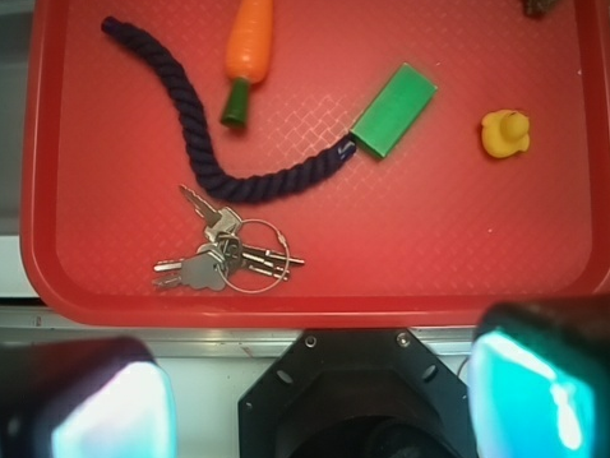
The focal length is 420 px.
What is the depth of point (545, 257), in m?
0.286
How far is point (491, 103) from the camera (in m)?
0.293
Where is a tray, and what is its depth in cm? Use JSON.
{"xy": [319, 304], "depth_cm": 27.3}
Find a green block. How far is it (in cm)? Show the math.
Location: (394, 111)
Edges: (365, 146), (422, 75)
Apparent span = sqrt((422 - 365)**2 + (146 - 75)**2) = 91 px
Actual span ~ 6.2 cm
Distance = focal length * actual span / apparent span = 420 * 6.2 / 91 = 28.6 cm
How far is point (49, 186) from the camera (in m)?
0.277
